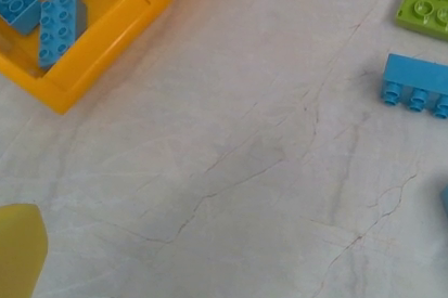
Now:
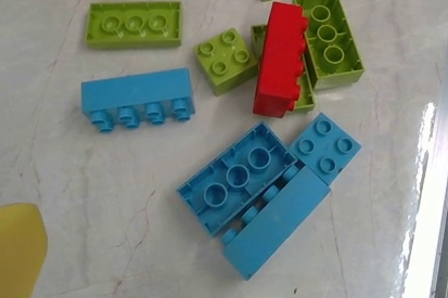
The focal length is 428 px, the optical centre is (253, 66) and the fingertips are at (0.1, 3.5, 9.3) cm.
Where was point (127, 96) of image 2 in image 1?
[428, 81]
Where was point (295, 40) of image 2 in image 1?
out of view
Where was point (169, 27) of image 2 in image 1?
out of view
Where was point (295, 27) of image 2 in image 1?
out of view
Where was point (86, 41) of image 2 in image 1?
[395, 16]
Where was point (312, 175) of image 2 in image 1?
out of view
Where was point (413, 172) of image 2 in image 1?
out of view
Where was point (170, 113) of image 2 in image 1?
out of view
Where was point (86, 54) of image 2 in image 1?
[387, 28]
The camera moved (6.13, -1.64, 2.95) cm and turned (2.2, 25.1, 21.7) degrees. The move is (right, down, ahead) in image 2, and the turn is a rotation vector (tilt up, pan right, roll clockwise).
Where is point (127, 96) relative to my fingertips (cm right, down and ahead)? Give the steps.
Same point in image 1: (428, 81)
Lens distortion: small
Corrected for the turn = (428, 81) rotated by (-2.2, -25.1, -21.7) degrees = (232, 69)
Disparity in x = 232 - 127 = 105 px
Pixels from centre = 232 - 253 = -21 px
Depth = (focal length * move right - pixels from centre * move ahead) / disparity = (428 * 6.13 - (-21) * 2.95) / 105 = (2623.64 - (-61.95)) / 105 = 2685.59 / 105 = 25.6 cm
Right of the camera = (x - centre x) * depth / focal length = (127 - 253) * 25.6 / 428 = -7.5 cm
Down from the camera = (y - centre y) * depth / focal length = (96 - 66) * 25.6 / 428 = 1.8 cm
Offset = (right, down, depth) - fingertips = (-7.5, 1.8, 25.6) - (0.1, 3.5, 9.3) = (-7.6, -1.7, 16.3) cm
Would the fingertips close on that exact spot? no
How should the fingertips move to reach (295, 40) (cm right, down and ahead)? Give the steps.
Same point in image 1: out of view, so can't triangulate
Depth ~ 25.1 cm
Right of the camera = (x - centre x) * depth / focal length = (295 - 253) * 25.1 / 428 = 2.5 cm
Down from the camera = (y - centre y) * depth / focal length = (40 - 66) * 25.1 / 428 = -1.5 cm
Offset = (right, down, depth) - fingertips = (2.5, -1.5, 25.1) - (0.1, 3.5, 9.3) = (2.4, -5.0, 15.8) cm
Would the fingertips close on that exact spot? no
